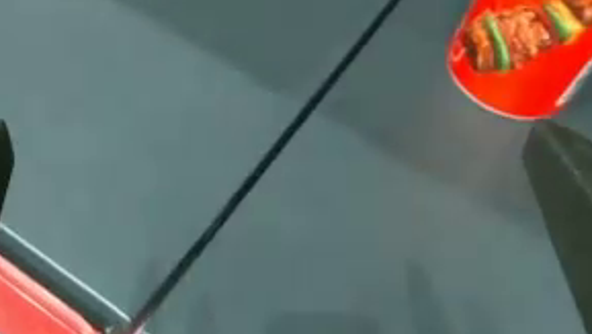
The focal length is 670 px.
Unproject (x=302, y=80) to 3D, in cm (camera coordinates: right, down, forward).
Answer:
(0.3, -4.2, 34.0)

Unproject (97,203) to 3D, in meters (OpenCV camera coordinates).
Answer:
(-0.083, 0.016, 0.279)

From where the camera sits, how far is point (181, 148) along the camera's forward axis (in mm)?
304

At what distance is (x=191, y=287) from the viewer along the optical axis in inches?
10.49

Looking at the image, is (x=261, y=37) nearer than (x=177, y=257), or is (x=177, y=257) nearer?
(x=177, y=257)

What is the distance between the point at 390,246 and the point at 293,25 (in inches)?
5.25

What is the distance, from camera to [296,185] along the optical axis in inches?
12.01

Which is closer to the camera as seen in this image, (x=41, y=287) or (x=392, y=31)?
(x=41, y=287)

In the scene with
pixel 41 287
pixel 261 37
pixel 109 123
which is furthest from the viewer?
pixel 261 37

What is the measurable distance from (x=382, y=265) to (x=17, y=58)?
0.196 meters

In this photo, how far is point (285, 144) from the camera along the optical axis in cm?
31.8

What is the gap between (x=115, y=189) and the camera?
0.935 feet

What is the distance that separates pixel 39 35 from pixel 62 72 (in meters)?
0.027

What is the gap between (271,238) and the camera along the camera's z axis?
28.7 centimetres

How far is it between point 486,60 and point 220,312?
0.176m

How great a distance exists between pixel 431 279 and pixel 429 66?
0.122m

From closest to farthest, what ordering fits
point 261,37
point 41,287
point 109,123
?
point 41,287 → point 109,123 → point 261,37

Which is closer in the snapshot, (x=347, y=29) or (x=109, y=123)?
(x=109, y=123)

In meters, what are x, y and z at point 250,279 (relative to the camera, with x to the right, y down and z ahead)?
(-0.018, 0.046, 0.274)

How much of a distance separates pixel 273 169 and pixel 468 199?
0.090m

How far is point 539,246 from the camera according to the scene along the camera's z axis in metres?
0.314

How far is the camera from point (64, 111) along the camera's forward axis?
303mm

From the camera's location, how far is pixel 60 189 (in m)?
0.280
